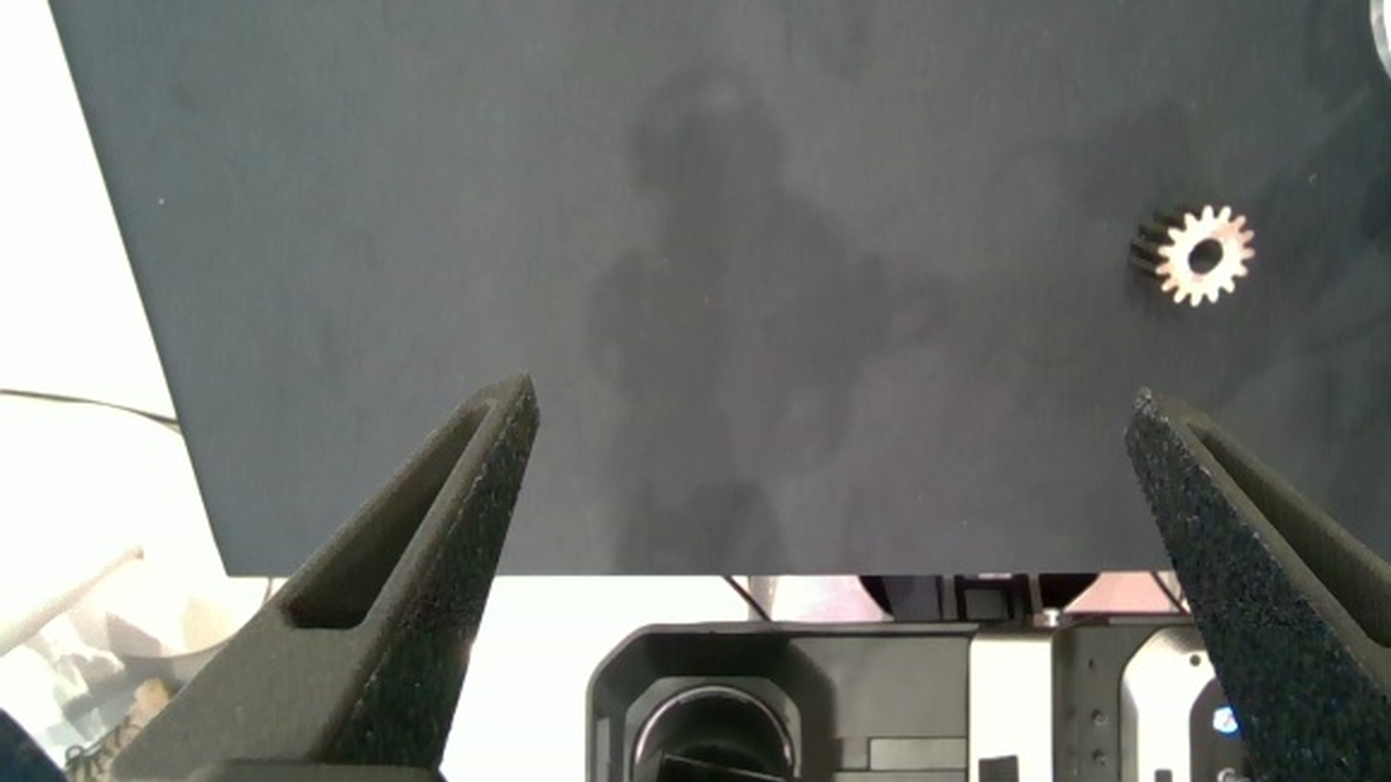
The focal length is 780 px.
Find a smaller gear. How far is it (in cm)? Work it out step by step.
Pixel: (1190, 250)
Opposite edges: (1191, 207), (1191, 303)
Apparent span = 303 − 207 = 96 px
Actual span ≈ 4.1 cm
Depth = focal length × actual span ÷ apparent span = 780 × 4.1 ÷ 96 = 33.3 cm
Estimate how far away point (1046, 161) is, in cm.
33.7
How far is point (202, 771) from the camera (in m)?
0.06
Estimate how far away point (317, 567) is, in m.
0.08
